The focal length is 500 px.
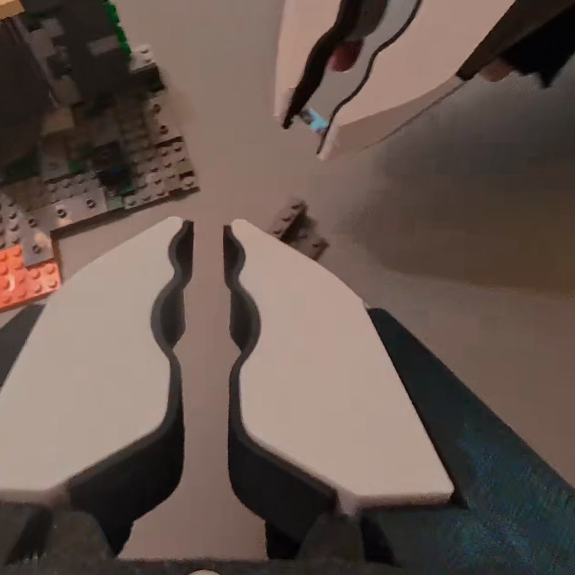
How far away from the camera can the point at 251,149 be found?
0.265 metres

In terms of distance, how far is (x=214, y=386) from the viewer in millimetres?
219

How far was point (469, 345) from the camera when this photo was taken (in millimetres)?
227

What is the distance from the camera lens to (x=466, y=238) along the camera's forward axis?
0.245 meters

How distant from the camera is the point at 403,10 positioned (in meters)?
0.300

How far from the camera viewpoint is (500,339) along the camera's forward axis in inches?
8.97

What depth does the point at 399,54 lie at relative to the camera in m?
0.164

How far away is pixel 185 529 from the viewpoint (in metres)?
0.198
